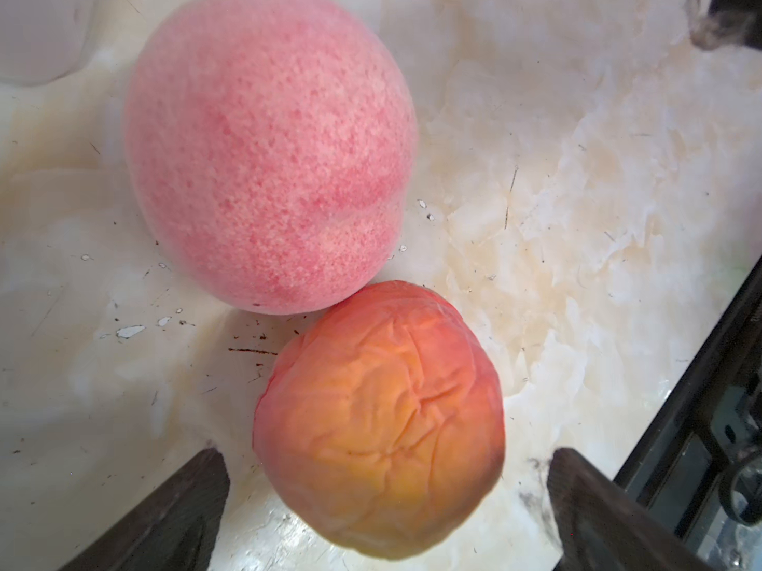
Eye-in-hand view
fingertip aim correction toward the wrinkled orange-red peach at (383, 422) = Right: 0.000 metres, then up: 0.023 metres
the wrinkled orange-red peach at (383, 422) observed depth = 0.081 metres
